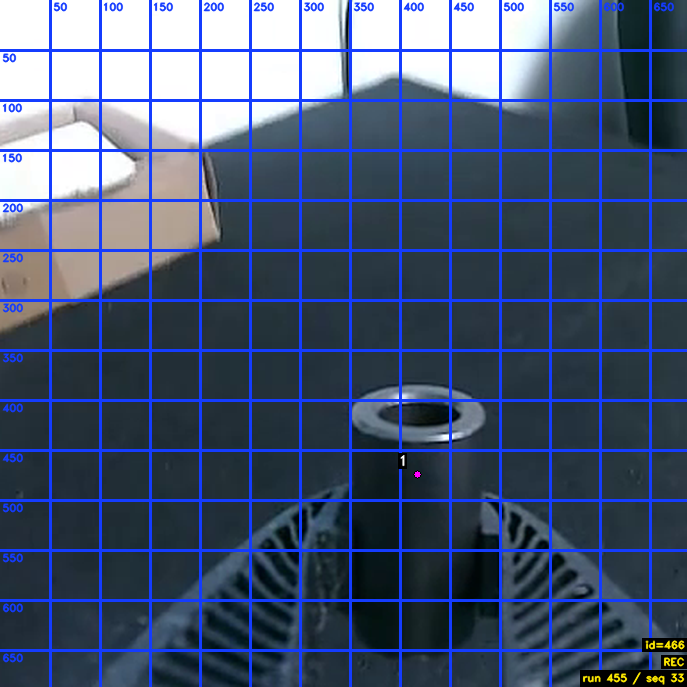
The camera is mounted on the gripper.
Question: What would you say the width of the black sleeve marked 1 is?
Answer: 2.0 cm

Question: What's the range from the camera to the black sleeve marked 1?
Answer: 11.3 cm

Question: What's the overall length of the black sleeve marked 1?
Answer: 4.2 cm

